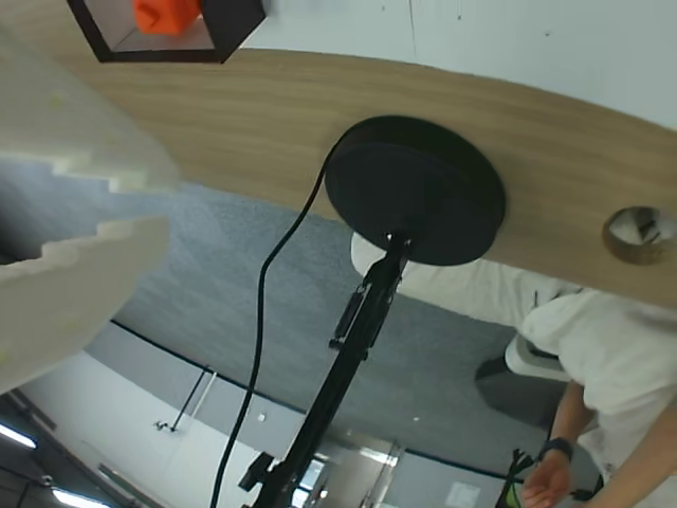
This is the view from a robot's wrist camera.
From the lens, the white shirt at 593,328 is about 601 millimetres away.
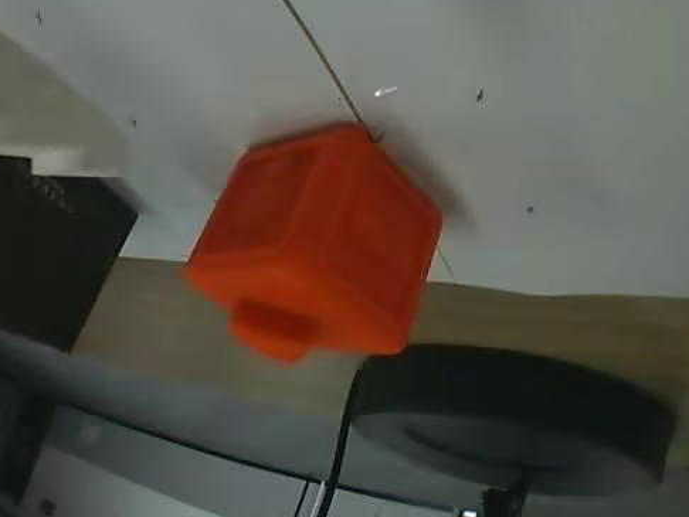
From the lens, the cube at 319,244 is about 136 millimetres away.
